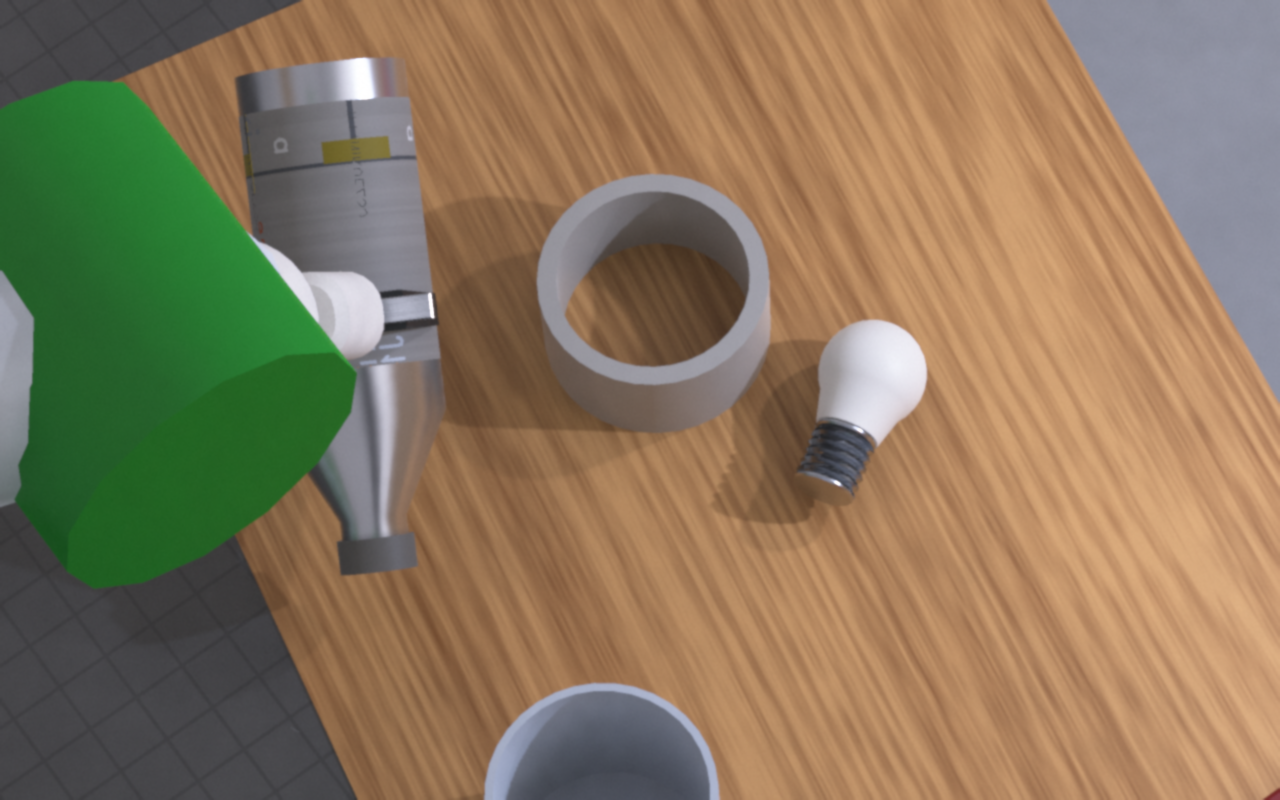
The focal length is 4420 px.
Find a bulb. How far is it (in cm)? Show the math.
Pixel: (858, 405)
Edge pixels: (798, 486), (902, 329)
Apparent span = √((902 − 798)² + (486 − 329)²) = 188 px
Real span ≈ 7.4 cm
Distance = focal length × real span / apparent span = 4420 × 7.4 / 188 = 174.0 cm
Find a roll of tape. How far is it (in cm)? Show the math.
Pixel: (644, 223)
Edge pixels: (642, 175), (668, 431)
Apparent span = √((668 − 642)² + (431 − 175)²) = 257 px
Real span ≈ 10.2 cm
Distance = focal length × real span / apparent span = 4420 × 10.2 / 257 = 175.4 cm
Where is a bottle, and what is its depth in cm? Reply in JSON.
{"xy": [369, 227], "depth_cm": 166.4}
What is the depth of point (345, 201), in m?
1.66
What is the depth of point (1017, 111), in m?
1.81
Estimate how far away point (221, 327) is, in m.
1.35
